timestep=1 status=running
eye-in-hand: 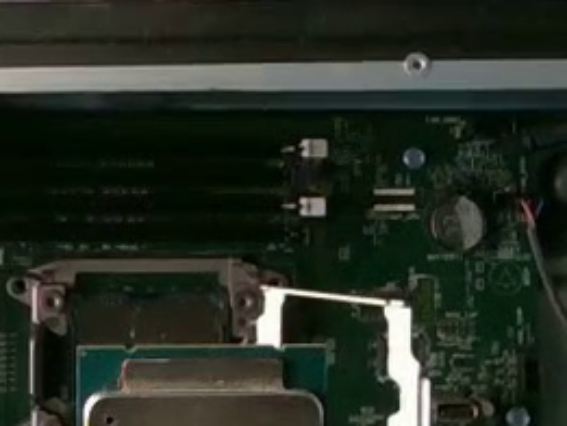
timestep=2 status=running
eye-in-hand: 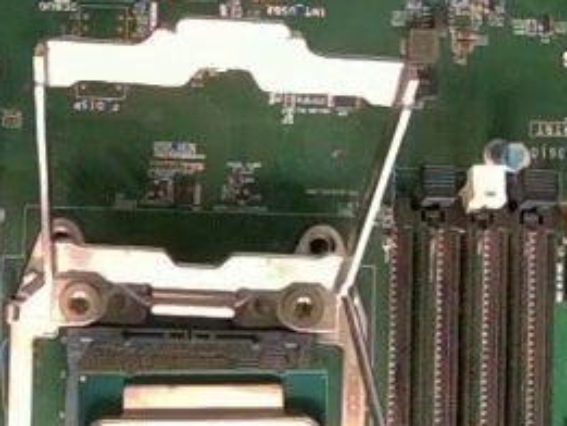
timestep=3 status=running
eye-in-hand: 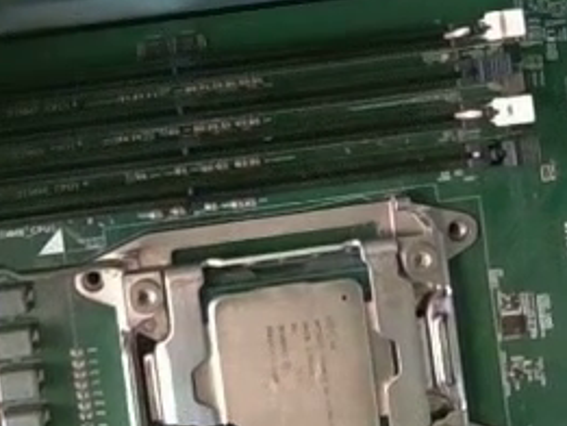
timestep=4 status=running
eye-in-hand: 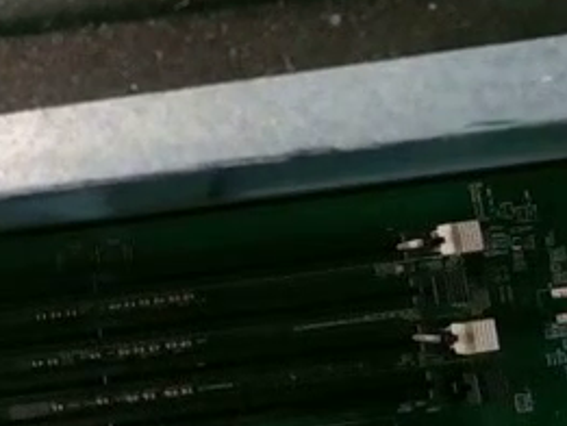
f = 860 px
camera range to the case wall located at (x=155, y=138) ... 0.052 m
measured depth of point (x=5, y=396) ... 0.189 m
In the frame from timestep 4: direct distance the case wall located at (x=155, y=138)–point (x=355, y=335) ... 0.153 m
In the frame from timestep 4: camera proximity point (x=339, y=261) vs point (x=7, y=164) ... point (x=7, y=164)
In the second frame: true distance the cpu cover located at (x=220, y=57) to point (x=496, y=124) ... 0.083 m
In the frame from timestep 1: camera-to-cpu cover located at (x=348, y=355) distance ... 0.326 m
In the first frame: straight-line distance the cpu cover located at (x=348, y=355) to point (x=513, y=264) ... 0.069 m
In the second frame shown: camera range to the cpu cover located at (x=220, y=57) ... 0.133 m
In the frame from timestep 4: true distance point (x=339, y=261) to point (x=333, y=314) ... 0.012 m
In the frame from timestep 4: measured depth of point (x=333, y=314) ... 0.200 m
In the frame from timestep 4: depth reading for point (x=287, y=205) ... 0.203 m
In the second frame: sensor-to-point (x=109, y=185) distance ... 0.181 m
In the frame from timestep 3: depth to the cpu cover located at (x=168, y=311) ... 0.214 m
